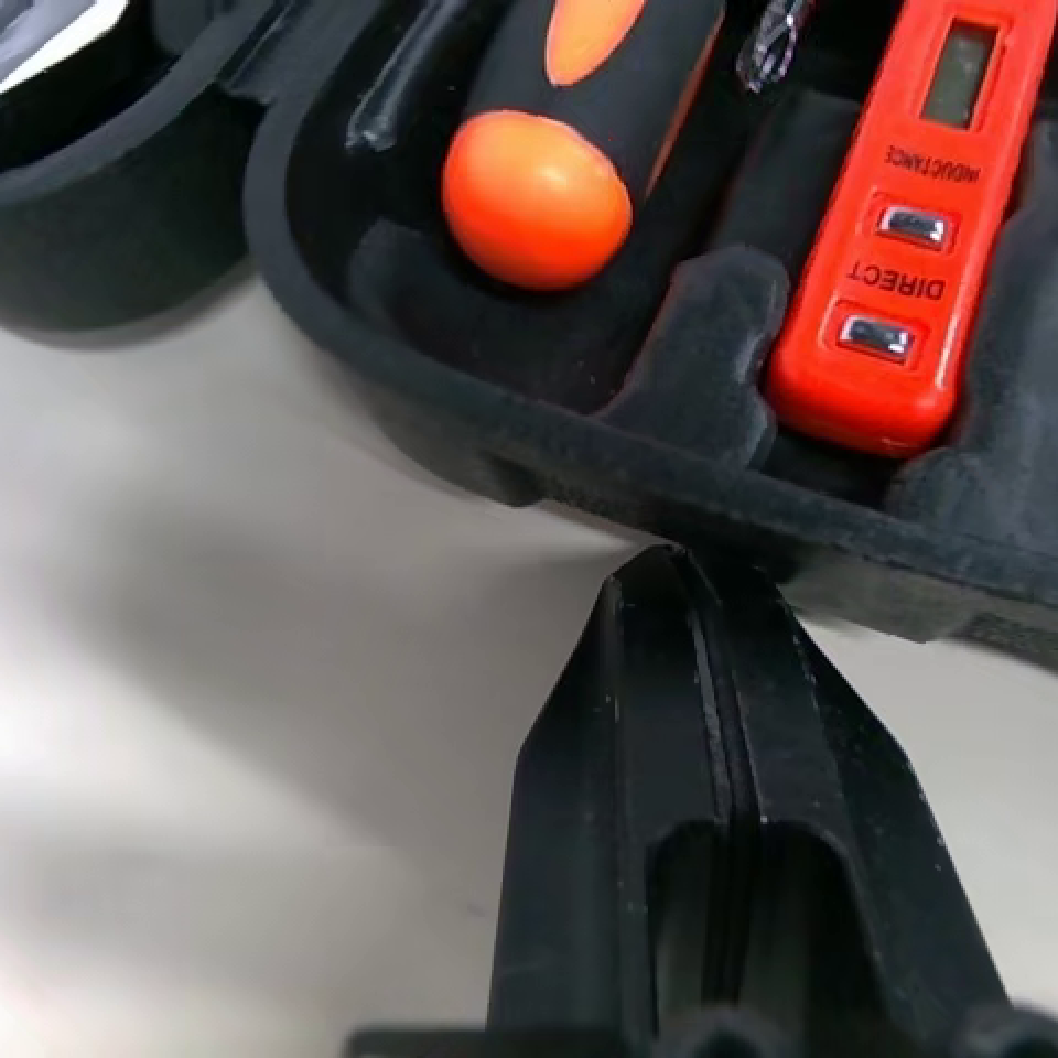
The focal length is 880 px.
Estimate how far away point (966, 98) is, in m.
0.095
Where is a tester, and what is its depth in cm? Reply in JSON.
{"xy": [907, 219], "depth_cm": 9.0}
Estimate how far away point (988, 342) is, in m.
0.086
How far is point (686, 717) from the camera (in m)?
0.066
